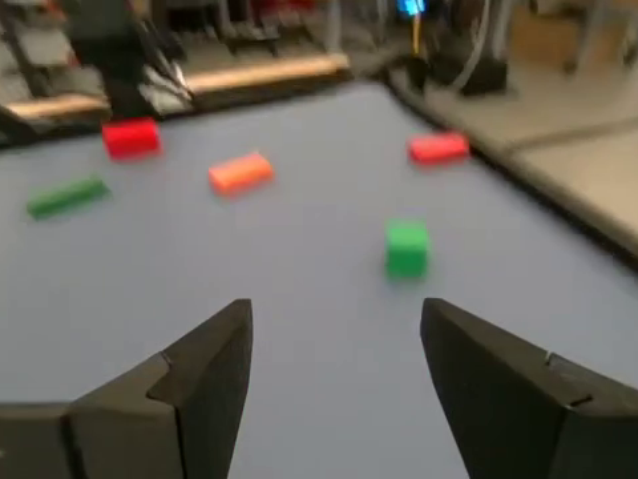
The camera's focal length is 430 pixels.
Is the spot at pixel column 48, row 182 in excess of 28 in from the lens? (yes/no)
no
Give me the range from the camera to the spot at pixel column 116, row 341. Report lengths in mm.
289 mm
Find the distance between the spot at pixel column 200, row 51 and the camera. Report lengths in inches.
134.8 in
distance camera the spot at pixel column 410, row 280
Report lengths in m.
0.341 m
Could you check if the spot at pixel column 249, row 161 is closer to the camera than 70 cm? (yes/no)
yes
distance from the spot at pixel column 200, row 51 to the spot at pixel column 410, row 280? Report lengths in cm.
361.0 cm
